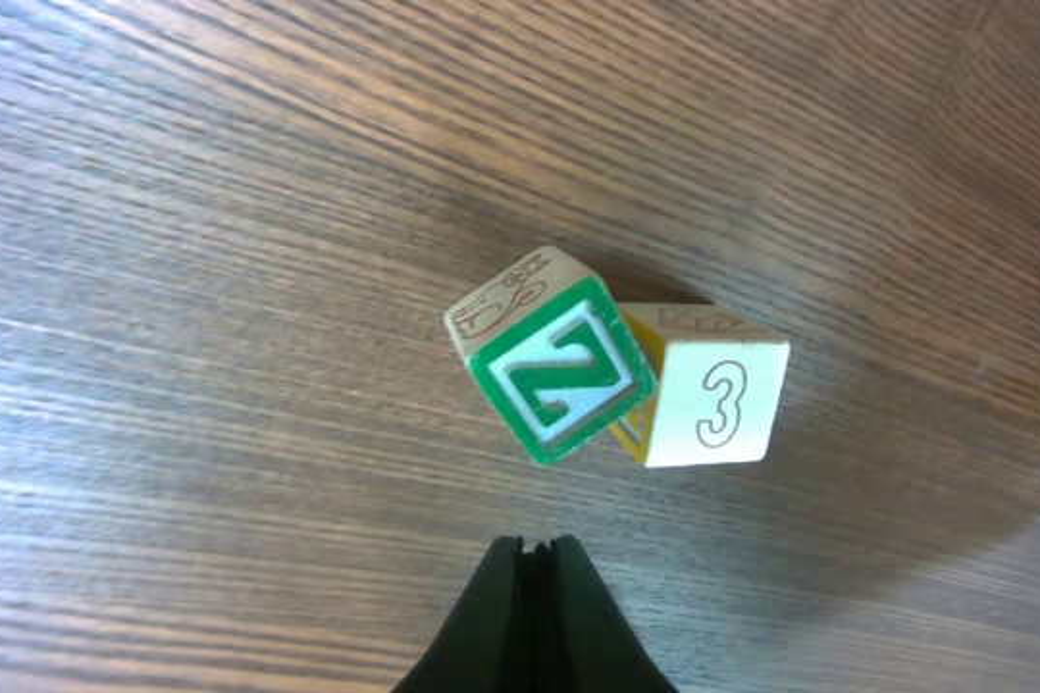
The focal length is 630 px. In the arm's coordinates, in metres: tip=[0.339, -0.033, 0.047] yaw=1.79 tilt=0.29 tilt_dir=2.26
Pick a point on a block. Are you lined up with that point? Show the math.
Block: pixel (547, 347)
Where the gripper would land: (474, 409)
Gap right in the picture ~ 0.011 m
Gap up in the picture ~ 0.024 m
Picture right, in the arm's axes = (cos(yaw), sin(yaw)) = (cos(1.79), sin(1.79)) = (-0.217, 0.976)
Picture up, in the arm's axes = (-sin(yaw), cos(yaw)) = (-0.976, -0.217)
Move = gap right * picture right + gap up * picture up = 0.011 * (-0.217, 0.976) + 0.024 * (-0.976, -0.217) = (-0.026, 0.006) m
Goal = tip + move = (0.339, -0.033) + (-0.026, 0.006) = (0.313, -0.027) m
Length of the move = sqrt((-0.026)**2 + 0.006**2) = 0.027 m
Lined up (within 0.02 m)? 0.027 >= 0.02, so no
